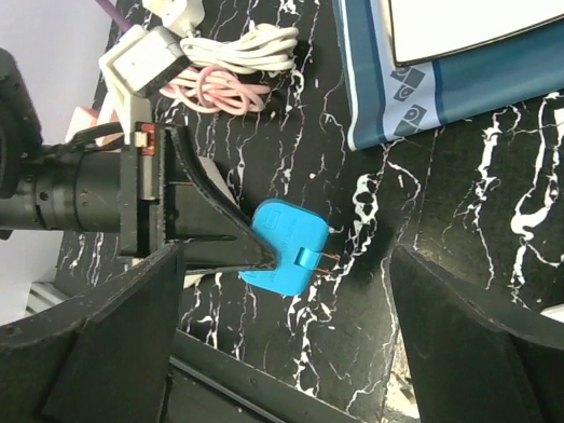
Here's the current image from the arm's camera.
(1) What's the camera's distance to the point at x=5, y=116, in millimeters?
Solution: around 232 mm
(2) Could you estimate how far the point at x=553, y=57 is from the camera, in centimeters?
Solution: around 28.5 cm
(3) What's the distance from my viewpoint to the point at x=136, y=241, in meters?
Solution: around 0.270 m
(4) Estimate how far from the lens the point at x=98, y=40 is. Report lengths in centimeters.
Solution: around 75.4 cm
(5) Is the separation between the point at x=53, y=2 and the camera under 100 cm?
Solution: yes
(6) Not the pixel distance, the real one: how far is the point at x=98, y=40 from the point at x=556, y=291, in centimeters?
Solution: around 78.9 cm
